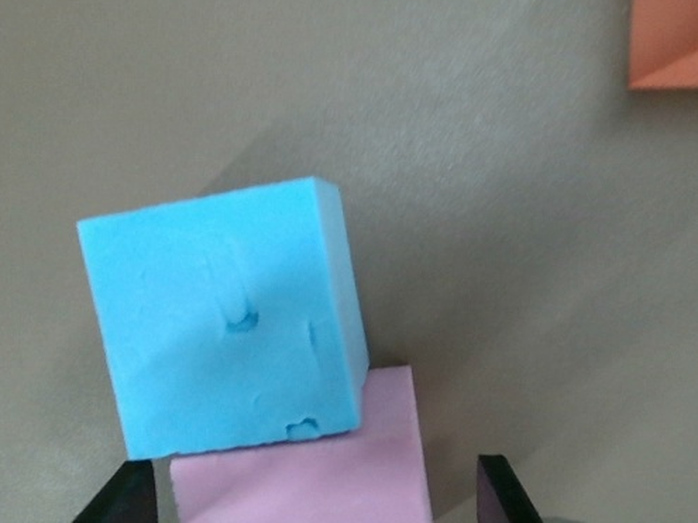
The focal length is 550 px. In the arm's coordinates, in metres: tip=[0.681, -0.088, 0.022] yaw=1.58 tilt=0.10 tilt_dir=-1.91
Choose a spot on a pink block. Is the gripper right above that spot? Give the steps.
Pink block: at (316, 520)
Spot straight below the gripper: (317, 467)
Error right in the picture ≈ 0.004 m
Error up in the picture ≈ -0.001 m
Picture right, in the arm's axes = (cos(yaw), sin(yaw)) = (cos(1.58), sin(1.58)) = (-0.009, 1.000)
Picture up, in the arm's axes = (-sin(yaw), cos(yaw)) = (-1.000, -0.009)
Move = error right * picture right + error up * picture up = 0.004 * (-0.009, 1.000) + (-0.001) * (-1.000, -0.009) = (0.001, 0.004) m
Goal = tip + move = (0.681, -0.088) + (0.001, 0.004) = (0.682, -0.084) m
Length of the move = sqrt(0.001^2 + 0.004^2) = 0.004 m
Lined up (within 0.02 m)? 0.004 < 0.02, so yes
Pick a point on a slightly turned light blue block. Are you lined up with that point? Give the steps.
Slightly turned light blue block: at (226, 300)
Spot straight below the gripper: (317, 467)
Error right in the picture ≈ -0.018 m
Error up in the picture ≈ 0.054 m
Picture right, in the arm's axes = (cos(yaw), sin(yaw)) = (cos(1.58), sin(1.58)) = (-0.009, 1.000)
Picture up, in the arm's axes = (-sin(yaw), cos(yaw)) = (-1.000, -0.009)
Move = error right * picture right + error up * picture up = -0.018 * (-0.009, 1.000) + 0.054 * (-1.000, -0.009) = (-0.054, -0.018) m
Goal = tip + move = (0.681, -0.088) + (-0.054, -0.018) = (0.627, -0.106) m
Length of the move = sqrt((-0.054)^2 + (-0.018)^2) = 0.057 m
Lined up (within 0.02 m)? 0.057 >= 0.02, so no
